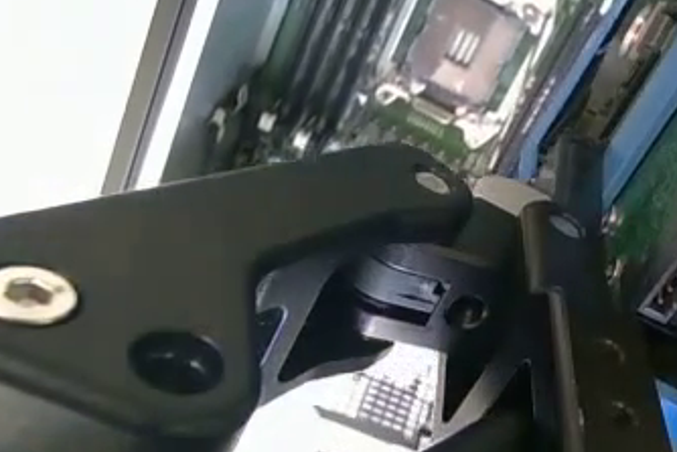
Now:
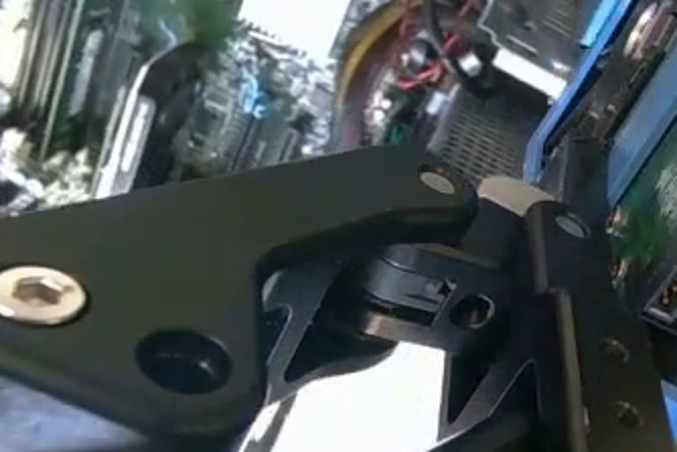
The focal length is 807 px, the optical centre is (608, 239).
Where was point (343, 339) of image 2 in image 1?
on the gripper
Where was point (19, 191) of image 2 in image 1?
hidden
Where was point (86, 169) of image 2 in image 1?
hidden
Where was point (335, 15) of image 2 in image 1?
out of view
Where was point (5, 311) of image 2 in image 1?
on the gripper
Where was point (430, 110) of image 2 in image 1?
out of view
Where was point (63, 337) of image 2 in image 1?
on the gripper
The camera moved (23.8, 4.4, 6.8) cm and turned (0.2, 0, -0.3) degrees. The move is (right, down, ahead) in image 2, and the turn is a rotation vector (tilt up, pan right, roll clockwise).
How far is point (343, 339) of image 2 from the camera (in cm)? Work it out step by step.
In image 1: it moves with the camera, so can't triangulate
Depth ≈ 10.2 cm
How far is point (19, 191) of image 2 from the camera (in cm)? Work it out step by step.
In image 1: hidden, so can't triangulate
Depth ≈ 45.1 cm
